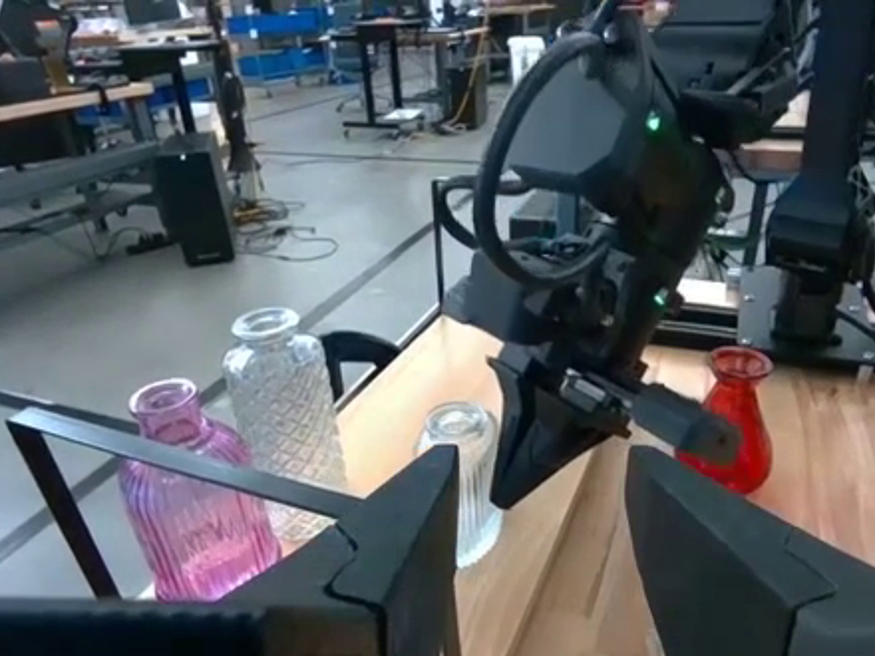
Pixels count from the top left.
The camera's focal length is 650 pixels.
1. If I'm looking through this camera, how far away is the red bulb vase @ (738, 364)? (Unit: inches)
approximately 17.4 inches
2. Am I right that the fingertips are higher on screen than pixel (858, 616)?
yes
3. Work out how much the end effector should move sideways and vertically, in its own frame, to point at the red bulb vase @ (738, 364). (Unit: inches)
6.2 inches to the right, then 3.8 inches down
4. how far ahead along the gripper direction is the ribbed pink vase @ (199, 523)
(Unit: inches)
approximately 6.3 inches
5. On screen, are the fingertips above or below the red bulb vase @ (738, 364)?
below
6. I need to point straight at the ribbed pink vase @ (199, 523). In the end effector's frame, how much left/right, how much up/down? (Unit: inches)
5.9 inches to the left, then 4.7 inches down
